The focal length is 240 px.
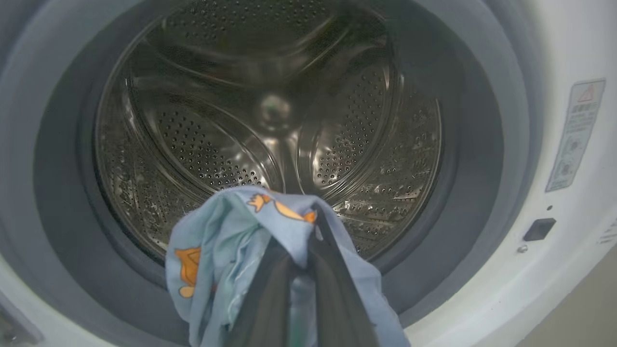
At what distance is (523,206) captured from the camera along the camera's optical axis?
0.590 feet

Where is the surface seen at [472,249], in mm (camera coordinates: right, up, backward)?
(133, -68, -189)

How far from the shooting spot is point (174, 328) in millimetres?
193

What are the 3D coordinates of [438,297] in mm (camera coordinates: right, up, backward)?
(119, -120, -213)

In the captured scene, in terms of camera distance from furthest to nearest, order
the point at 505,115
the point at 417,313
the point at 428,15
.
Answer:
the point at 417,313, the point at 505,115, the point at 428,15

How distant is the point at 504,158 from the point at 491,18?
9.0 cm

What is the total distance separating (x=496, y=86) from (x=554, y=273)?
0.218 meters

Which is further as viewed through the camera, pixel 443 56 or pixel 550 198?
pixel 550 198

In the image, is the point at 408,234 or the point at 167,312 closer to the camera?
the point at 167,312

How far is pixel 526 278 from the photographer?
0.724ft

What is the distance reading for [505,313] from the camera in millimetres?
232

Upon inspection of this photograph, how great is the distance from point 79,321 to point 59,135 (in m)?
0.109

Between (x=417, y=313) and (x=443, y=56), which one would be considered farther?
(x=417, y=313)

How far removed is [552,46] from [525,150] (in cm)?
6.1

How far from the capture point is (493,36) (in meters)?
0.102

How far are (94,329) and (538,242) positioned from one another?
1.145ft

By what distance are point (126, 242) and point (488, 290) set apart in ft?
1.136

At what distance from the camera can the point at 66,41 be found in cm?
7.2

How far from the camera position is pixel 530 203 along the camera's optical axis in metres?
0.179

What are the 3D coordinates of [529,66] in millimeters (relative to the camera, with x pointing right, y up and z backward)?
(112, 51, -115)

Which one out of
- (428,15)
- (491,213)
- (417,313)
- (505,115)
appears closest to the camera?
(428,15)

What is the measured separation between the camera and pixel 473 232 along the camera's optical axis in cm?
18.7

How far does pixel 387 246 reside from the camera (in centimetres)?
27.7
